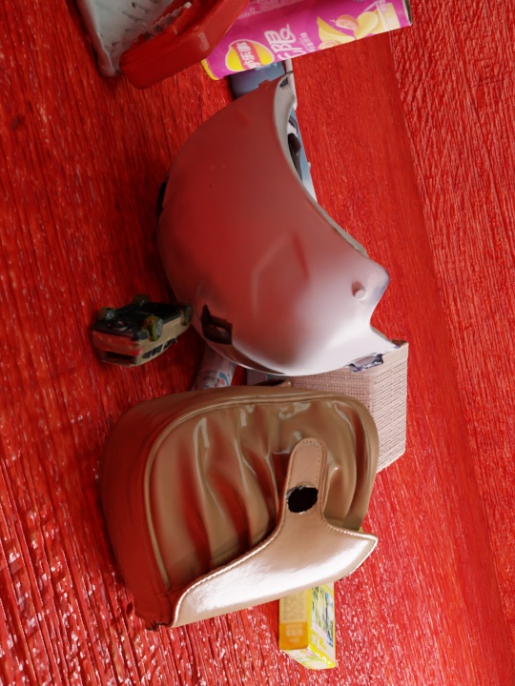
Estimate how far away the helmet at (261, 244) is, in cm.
69.2
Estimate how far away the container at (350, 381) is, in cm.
80.6
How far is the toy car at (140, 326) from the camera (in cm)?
59.5
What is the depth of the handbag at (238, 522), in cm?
57.9
